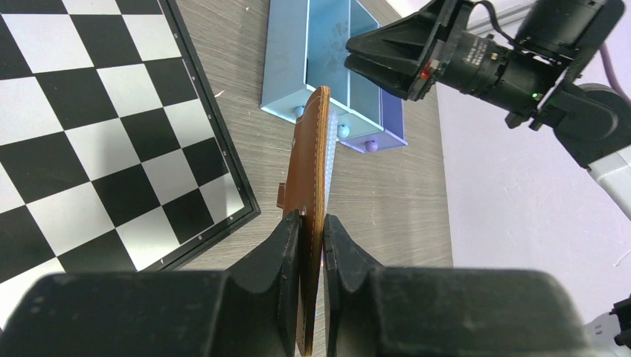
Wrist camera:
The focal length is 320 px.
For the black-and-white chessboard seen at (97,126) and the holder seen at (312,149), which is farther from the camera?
The black-and-white chessboard.
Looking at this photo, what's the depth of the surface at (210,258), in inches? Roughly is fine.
12 in.
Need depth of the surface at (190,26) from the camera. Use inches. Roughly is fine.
12 in.
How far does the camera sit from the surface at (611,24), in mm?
280 mm.
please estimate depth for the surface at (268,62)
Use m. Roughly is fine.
0.37 m.
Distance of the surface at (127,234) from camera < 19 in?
Yes.
